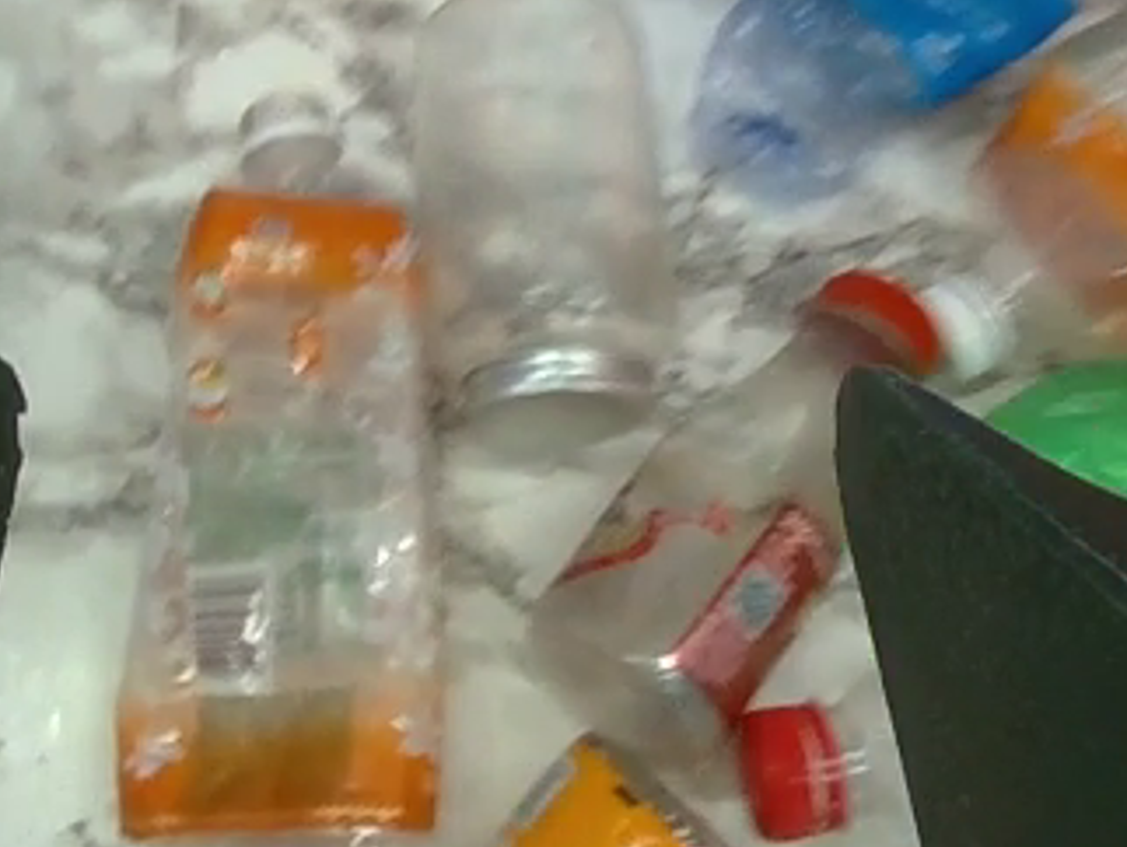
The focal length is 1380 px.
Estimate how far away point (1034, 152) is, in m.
0.415
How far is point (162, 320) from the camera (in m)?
0.425
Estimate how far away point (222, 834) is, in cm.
33.4
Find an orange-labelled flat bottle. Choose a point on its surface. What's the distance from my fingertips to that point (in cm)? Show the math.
Where the fingertips would meet: pixel (425, 397), depth ≈ 14.9 cm
Orange-labelled flat bottle: pixel (274, 526), depth ≈ 36.0 cm
Forward = object depth − fingertip depth = 36.0 − 14.9 = 21.1 cm
Right of the fingertips ≈ -4.9 cm
Down from the fingertips ≈ 6.1 cm
Total distance = √(forward² + right² + down²) = √(21.1² + (-4.9)² + 6.1²) = 22.5 cm
